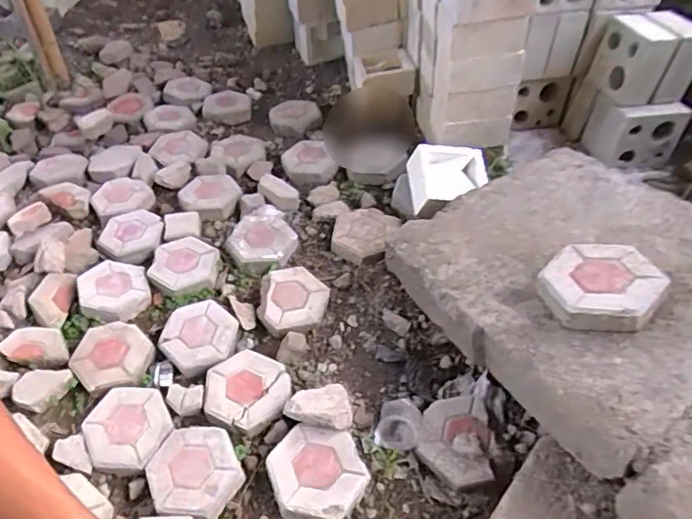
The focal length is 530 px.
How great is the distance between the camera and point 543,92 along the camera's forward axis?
207.5 cm

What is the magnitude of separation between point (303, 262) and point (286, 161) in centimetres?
46.9

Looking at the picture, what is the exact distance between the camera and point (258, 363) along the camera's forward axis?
4.340ft

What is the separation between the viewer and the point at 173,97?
7.048 feet

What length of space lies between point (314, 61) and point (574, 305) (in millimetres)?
1838

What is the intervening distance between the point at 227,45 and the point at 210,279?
1.422m

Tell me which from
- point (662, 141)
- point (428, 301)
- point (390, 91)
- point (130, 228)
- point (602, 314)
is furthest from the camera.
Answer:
point (390, 91)

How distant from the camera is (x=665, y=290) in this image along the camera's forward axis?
1.145 metres

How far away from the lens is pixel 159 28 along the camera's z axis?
8.469 feet

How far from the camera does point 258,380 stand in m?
1.269

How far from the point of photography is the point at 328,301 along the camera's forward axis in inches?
58.87

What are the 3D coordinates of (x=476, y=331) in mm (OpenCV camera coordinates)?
(281, 161, 1231)

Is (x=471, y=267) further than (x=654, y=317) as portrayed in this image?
Yes

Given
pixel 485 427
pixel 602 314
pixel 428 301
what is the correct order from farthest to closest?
pixel 428 301, pixel 485 427, pixel 602 314

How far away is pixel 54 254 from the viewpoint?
1.467m

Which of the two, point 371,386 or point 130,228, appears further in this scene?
point 130,228

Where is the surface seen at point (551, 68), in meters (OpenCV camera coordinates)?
(0.751, -0.715, 2.161)

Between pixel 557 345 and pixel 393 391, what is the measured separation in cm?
40.1

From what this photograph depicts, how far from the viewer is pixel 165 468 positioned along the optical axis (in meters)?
1.125

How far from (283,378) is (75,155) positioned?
1256 millimetres

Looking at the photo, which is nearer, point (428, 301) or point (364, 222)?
point (428, 301)

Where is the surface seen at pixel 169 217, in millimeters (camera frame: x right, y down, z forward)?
(-569, -136, 1634)

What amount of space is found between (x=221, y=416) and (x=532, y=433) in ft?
2.295
